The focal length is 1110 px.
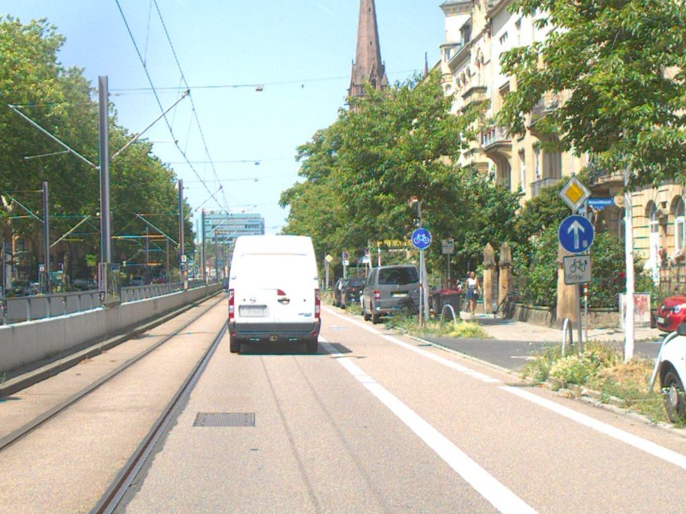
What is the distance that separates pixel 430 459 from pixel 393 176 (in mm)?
25051

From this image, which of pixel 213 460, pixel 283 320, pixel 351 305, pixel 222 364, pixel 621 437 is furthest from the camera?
pixel 351 305

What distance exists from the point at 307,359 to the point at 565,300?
12.0m

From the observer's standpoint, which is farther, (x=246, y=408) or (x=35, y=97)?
(x=35, y=97)

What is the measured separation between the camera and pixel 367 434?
1131 cm

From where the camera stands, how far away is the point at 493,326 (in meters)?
33.8

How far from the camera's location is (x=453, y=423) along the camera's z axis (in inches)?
484

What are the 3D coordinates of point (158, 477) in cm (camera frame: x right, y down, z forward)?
(-145, 166, 865)

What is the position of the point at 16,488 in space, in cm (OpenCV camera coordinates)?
(-244, 165, 815)

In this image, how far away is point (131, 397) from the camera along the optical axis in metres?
14.8

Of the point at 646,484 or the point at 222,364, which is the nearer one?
the point at 646,484

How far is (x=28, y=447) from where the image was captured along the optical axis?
33.5ft

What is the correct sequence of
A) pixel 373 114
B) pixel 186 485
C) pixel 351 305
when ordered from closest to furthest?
pixel 186 485, pixel 373 114, pixel 351 305

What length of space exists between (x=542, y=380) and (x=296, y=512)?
10.5 metres

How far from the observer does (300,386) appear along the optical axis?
1647 cm

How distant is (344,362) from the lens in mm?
21179

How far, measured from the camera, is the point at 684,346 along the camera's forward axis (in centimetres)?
1207

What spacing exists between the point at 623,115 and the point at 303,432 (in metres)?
7.01

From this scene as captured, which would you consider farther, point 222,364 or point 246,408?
point 222,364

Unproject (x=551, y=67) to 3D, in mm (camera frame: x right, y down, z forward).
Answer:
(3023, -2612, 16281)

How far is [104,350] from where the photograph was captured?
25129mm

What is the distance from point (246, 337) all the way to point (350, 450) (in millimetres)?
13223

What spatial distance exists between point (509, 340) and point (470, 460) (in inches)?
767
